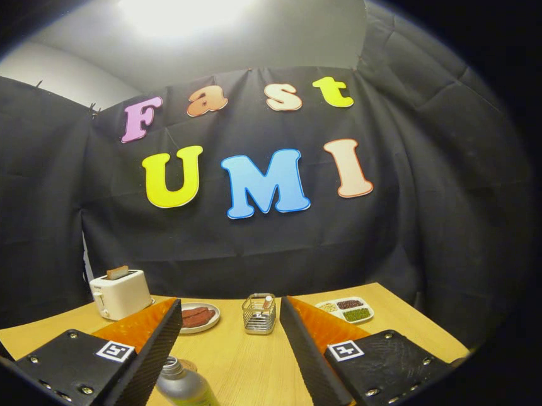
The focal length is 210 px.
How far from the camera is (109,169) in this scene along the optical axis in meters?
0.890

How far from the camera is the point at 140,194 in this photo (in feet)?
2.790

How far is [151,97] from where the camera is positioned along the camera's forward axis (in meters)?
0.959

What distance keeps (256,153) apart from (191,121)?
396 millimetres

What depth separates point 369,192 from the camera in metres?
0.803

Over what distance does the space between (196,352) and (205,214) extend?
0.612 meters

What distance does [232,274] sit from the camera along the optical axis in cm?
77.3

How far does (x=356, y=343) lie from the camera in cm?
6.7

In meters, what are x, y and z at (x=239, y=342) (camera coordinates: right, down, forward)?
(-0.055, 0.375, 0.379)

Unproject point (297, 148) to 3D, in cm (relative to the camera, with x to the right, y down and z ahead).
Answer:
(12.1, -26.6, 85.0)

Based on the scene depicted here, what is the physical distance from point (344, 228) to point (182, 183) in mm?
716

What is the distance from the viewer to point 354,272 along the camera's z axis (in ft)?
2.476

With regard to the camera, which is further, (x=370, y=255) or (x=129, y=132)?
(x=129, y=132)

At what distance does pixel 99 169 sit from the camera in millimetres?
896

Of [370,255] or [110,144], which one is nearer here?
[370,255]

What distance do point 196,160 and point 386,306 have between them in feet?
3.150

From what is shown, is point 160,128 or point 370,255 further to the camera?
point 160,128

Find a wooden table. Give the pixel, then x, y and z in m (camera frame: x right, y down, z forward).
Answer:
(249, 369), at (-0.018, 0.363, 0.268)
